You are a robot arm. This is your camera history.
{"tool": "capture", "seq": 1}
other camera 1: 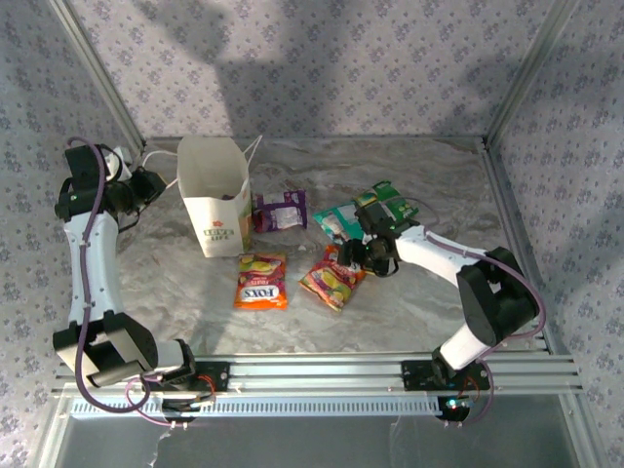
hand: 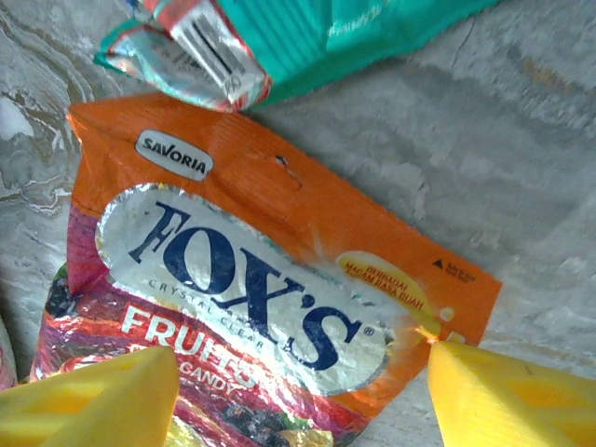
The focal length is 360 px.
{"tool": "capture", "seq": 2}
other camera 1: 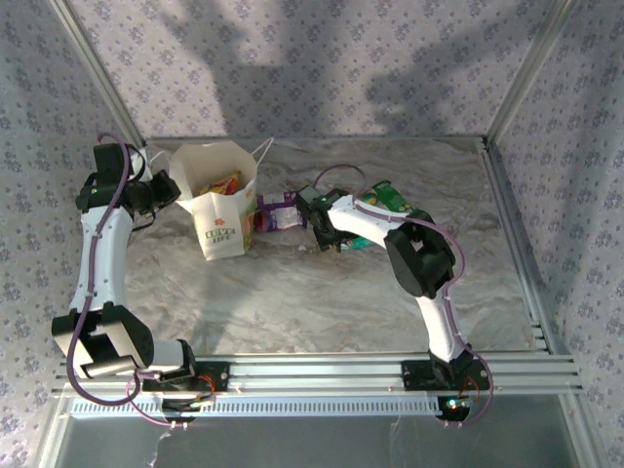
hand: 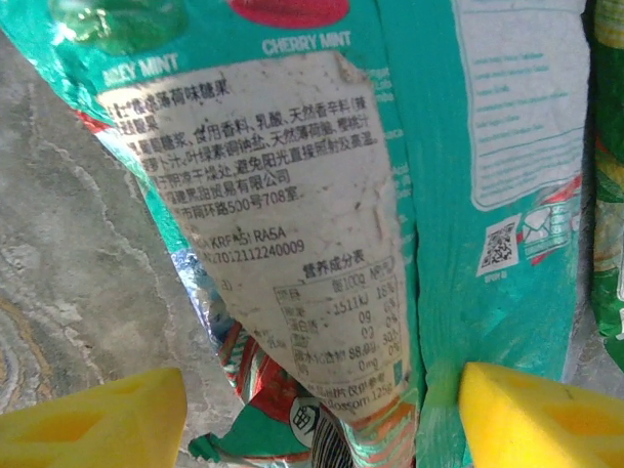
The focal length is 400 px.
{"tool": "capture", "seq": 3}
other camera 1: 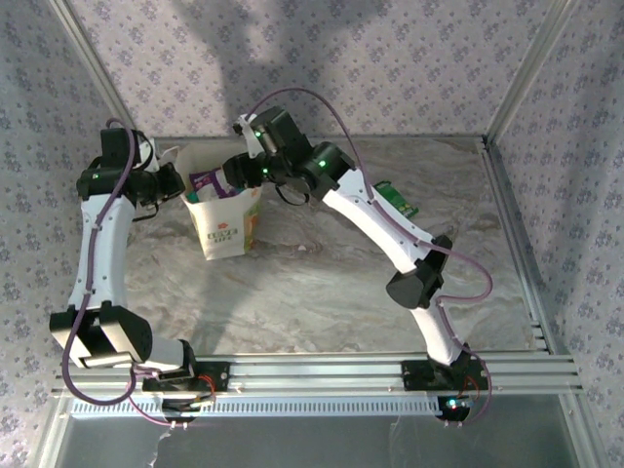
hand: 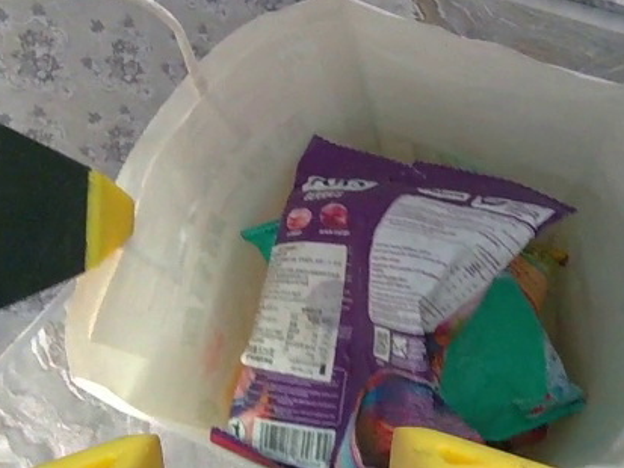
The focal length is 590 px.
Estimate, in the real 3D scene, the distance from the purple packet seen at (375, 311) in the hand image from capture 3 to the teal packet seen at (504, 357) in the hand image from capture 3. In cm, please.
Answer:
roughly 8cm
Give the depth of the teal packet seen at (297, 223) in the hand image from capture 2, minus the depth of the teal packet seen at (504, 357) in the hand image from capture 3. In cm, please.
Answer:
-23cm
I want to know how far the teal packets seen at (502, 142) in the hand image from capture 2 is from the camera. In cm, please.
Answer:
roughly 7cm
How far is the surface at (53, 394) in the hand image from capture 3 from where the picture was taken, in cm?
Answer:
roughly 51cm
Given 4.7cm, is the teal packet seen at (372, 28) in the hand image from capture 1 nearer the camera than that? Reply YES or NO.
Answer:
NO
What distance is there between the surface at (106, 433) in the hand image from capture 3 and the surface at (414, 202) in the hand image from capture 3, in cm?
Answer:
roughly 35cm
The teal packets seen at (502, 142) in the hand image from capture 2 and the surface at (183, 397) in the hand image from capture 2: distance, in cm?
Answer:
roughly 9cm
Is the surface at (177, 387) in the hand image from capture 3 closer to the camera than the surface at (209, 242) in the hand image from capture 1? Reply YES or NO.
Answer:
NO
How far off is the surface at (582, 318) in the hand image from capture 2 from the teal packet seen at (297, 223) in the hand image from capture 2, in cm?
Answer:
roughly 14cm
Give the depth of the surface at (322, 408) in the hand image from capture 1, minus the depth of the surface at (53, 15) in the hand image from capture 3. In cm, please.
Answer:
-38cm
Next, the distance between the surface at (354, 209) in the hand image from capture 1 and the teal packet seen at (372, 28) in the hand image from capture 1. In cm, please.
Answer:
roughly 5cm
